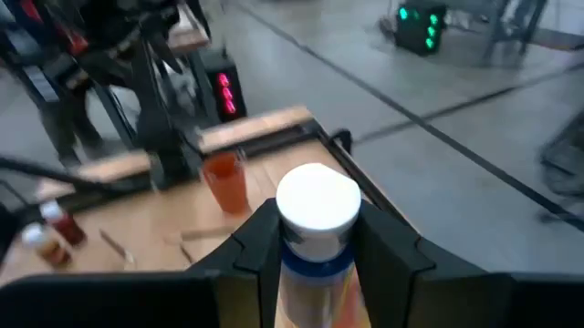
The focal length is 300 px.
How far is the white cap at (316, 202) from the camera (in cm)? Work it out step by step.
Actual span ≈ 3.1 cm
Edge pixels: (297, 254), (330, 168)
Apparent span = √((330 − 297)² + (254 − 168)²) = 92 px
Depth = focal length × actual span ÷ apparent span = 300 × 3.1 ÷ 92 = 10.1 cm
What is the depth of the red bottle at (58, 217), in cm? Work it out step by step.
Actual span ≈ 10.0 cm
Edge pixels: (45, 204), (82, 242)
Apparent span = √((82 − 45)² + (242 − 204)²) = 53 px
Depth = focal length × actual span ÷ apparent span = 300 × 10.0 ÷ 53 = 56.6 cm
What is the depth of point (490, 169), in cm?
180.3
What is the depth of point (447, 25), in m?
3.508
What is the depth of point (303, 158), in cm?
72.3
